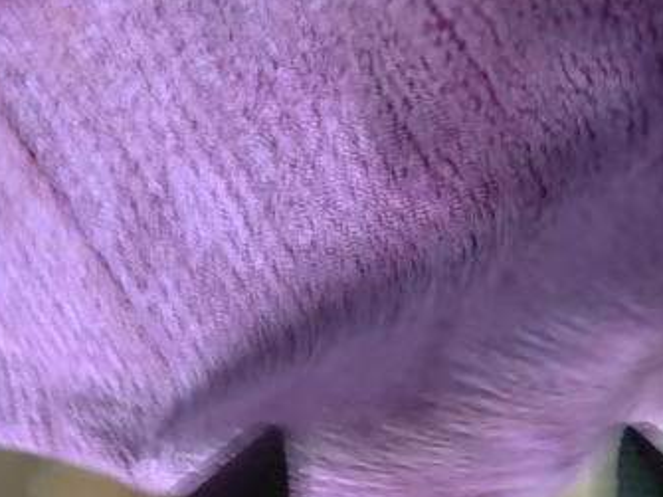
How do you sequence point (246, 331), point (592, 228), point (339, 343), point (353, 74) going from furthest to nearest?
point (246, 331), point (339, 343), point (353, 74), point (592, 228)

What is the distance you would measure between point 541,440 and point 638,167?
0.050 metres

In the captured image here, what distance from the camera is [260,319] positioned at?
16.6cm

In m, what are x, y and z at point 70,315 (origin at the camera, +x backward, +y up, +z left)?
(-0.214, -0.021, 0.078)

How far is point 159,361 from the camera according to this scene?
20.0cm

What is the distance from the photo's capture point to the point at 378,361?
0.435 feet

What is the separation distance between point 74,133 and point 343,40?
0.086 meters

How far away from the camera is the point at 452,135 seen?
111mm

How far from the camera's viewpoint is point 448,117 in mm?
110

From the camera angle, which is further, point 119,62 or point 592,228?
point 119,62

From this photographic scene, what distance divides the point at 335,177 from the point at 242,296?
48mm

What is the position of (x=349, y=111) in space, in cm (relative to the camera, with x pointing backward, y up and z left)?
(-12.4, 2.6, -0.4)

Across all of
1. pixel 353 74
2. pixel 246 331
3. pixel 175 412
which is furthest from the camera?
pixel 175 412

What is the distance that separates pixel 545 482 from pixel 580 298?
0.039m

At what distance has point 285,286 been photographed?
156 millimetres

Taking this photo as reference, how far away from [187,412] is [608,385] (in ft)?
0.442

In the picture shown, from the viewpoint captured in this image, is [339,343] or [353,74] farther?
[339,343]

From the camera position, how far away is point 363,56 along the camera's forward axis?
0.116 m

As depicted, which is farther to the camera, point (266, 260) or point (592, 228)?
point (266, 260)

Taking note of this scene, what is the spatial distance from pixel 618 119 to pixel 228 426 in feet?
0.433

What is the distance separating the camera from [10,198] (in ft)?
0.660

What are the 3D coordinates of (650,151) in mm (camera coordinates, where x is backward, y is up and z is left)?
(-90, 15, -48)

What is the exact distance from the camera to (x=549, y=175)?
0.343 feet
